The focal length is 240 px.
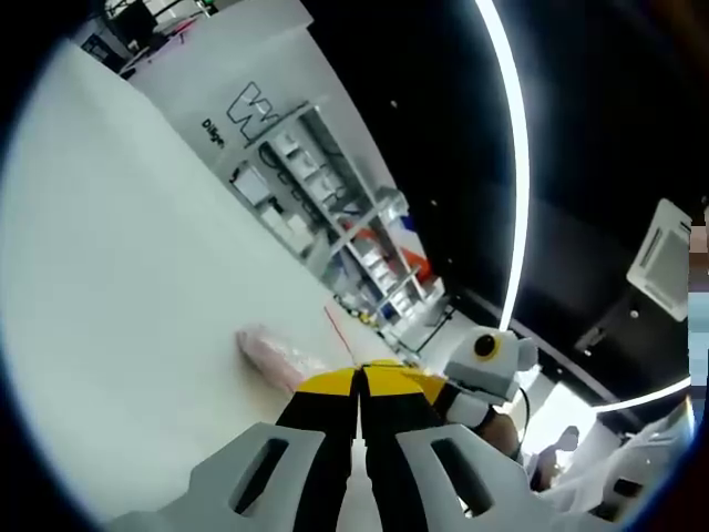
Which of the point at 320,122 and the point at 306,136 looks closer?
the point at 320,122

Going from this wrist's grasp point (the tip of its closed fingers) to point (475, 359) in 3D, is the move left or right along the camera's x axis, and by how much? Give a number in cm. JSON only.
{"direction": "right", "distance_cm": 11.3}

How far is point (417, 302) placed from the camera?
4.840 m

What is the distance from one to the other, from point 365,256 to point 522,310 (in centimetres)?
327.7

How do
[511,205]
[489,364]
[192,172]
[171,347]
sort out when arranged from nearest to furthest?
[171,347] < [489,364] < [192,172] < [511,205]

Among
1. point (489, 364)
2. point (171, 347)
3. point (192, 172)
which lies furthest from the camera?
point (192, 172)

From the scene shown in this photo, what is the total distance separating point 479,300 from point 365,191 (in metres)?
3.781

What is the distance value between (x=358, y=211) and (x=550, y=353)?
197.52 inches

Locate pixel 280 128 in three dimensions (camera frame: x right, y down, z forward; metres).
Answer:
(-0.733, -1.294, 1.855)

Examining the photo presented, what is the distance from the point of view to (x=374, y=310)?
12.554 ft

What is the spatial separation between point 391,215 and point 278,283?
3030mm

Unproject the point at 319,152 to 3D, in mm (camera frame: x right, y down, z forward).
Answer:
(-510, -1470, 2780)

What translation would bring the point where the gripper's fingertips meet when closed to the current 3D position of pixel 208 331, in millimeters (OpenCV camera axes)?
(-105, -3, 15)

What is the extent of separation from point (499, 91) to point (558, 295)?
3.027 meters

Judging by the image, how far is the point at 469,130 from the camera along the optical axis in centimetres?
201.8

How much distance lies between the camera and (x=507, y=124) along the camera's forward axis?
160.5 cm

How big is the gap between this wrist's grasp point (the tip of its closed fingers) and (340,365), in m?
0.259

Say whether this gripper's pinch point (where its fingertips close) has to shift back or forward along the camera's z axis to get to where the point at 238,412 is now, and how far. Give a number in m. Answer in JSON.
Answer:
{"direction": "back", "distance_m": 0.024}

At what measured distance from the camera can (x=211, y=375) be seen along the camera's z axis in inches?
4.22

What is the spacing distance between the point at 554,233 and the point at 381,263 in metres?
2.578

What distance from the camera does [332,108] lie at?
101.18 inches

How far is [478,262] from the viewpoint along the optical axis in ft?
12.701

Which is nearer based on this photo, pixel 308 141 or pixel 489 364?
pixel 489 364

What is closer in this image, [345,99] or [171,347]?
[171,347]

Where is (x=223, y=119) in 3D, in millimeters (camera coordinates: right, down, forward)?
(-1507, -1628, 1918)

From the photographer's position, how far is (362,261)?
339.6 cm

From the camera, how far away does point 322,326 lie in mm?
497
